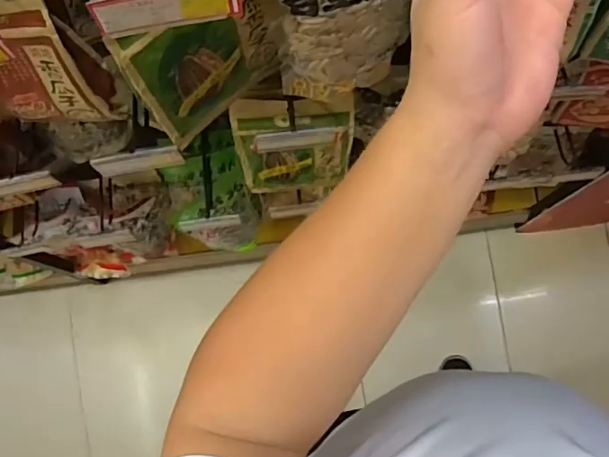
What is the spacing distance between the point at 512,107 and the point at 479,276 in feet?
4.421

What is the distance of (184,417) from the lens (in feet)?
1.003

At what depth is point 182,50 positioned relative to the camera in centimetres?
42.4

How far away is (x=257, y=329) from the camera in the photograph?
29.3 cm

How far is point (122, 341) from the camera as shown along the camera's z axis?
1395 mm

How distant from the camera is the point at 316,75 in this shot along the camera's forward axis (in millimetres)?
531

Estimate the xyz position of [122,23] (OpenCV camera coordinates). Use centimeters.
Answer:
(-12.0, -12.7, 32.2)

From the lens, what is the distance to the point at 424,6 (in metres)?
0.244

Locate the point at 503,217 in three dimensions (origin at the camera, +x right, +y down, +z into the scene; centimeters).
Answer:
(52.8, -2.9, 140.9)

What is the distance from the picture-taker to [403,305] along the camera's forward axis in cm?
30.3

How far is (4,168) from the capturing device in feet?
2.477

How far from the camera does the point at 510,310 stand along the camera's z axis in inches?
57.64

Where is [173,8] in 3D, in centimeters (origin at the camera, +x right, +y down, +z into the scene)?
(-8.5, -13.2, 31.6)
